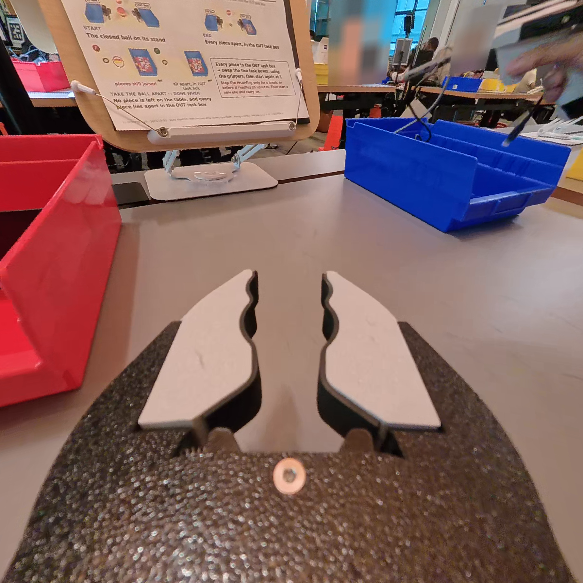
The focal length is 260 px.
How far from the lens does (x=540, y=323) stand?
0.835 ft

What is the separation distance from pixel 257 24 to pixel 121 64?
0.203 m

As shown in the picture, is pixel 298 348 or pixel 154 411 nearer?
pixel 154 411

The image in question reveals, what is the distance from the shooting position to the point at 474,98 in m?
2.487

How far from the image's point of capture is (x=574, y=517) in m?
0.141

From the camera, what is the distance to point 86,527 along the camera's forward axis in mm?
43

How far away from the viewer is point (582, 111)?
318mm

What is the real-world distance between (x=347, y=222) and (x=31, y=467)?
401 millimetres

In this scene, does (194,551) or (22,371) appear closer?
(194,551)

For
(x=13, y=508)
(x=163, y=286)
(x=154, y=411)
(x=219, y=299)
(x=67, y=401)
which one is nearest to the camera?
(x=154, y=411)

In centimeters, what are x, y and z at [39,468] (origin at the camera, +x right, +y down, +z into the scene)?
(-14.2, 10.0, 14.6)

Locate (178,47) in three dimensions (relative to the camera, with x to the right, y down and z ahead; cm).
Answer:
(-14.1, -30.4, 33.4)

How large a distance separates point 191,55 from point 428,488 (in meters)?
0.474

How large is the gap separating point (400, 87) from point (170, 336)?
520.2 cm

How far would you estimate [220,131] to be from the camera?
35.7 cm

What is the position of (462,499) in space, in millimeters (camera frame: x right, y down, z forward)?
(30, 37, 46)

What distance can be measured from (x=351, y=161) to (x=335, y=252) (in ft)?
0.942

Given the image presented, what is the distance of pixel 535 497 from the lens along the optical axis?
4.9 centimetres

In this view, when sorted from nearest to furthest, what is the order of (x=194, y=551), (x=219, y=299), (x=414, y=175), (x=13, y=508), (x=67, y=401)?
(x=194, y=551) → (x=219, y=299) → (x=13, y=508) → (x=67, y=401) → (x=414, y=175)

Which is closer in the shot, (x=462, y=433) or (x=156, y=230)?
(x=462, y=433)

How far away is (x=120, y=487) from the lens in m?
0.050

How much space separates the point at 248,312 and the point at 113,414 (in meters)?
0.049

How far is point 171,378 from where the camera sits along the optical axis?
72 mm
